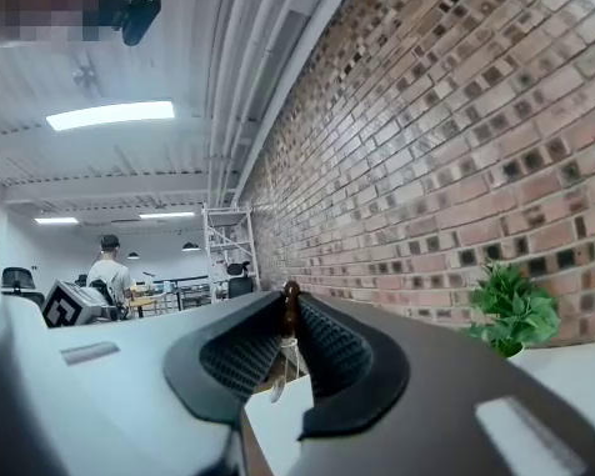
Prompt: What is the Euclidean distance between point x=205, y=86 and point x=140, y=270 (centimetres)? Digits only.
Response: 436

Prompt: Need depth of point x=205, y=86 from the camera. I need it in centimetres. Digits only.
Response: 145

Prompt: What distance separates point x=188, y=176 from the camera (centimetres)? Digits only.
Response: 309

Prompt: what is distance of point x=263, y=94 to the camera
I need it in centimetres. Digits only.
Response: 170

Prompt: point x=390, y=104 or point x=188, y=71 nearer to camera
Response: point x=390, y=104

Prompt: What's the range from the camera to point x=189, y=236 (centimetres)? Digits only.
Response: 426

